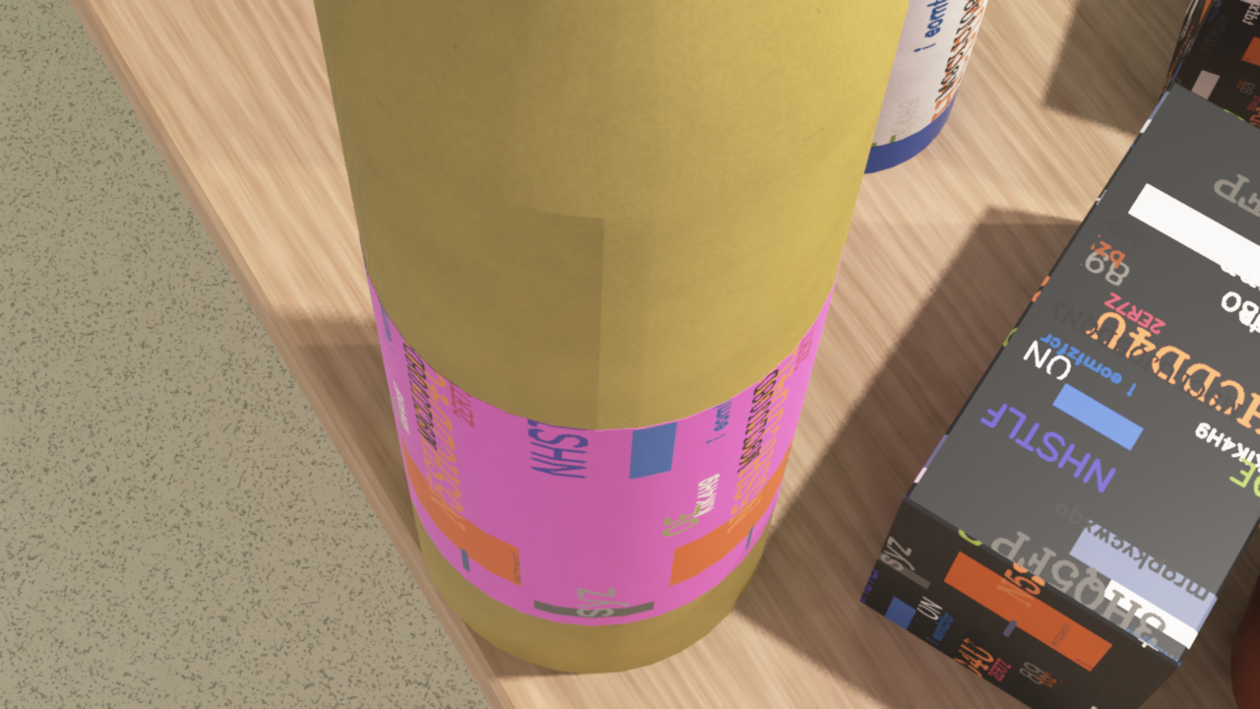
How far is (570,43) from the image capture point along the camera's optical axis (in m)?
0.270

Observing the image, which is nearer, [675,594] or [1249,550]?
[675,594]

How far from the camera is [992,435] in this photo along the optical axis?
1.469 feet

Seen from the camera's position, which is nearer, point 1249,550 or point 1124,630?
point 1124,630

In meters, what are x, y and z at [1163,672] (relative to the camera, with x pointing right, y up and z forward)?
(0.111, -0.066, 0.435)

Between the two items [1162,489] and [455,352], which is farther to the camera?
[1162,489]

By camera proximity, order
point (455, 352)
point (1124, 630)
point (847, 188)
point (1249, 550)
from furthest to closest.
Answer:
point (1249, 550)
point (1124, 630)
point (455, 352)
point (847, 188)

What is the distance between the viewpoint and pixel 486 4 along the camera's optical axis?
0.271 m

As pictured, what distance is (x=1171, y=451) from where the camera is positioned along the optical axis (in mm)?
447

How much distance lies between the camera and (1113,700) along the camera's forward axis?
463mm

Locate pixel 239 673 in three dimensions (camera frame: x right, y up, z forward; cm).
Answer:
(-23.5, -19.2, 125.3)

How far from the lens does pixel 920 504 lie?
1.446ft

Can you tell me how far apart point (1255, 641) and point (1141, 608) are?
48 millimetres

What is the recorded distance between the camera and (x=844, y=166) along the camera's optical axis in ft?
1.013

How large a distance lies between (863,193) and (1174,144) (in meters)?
0.098

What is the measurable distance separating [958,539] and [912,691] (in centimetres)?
7.1

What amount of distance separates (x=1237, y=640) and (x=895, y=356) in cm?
11.0

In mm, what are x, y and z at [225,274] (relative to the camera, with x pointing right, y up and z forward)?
(-265, 53, 1362)

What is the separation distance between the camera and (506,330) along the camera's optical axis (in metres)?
0.326

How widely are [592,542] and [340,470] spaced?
915 millimetres

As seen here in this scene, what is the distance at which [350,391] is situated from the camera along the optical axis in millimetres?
527

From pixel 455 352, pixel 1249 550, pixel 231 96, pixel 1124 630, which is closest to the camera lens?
pixel 455 352

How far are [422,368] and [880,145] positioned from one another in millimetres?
212
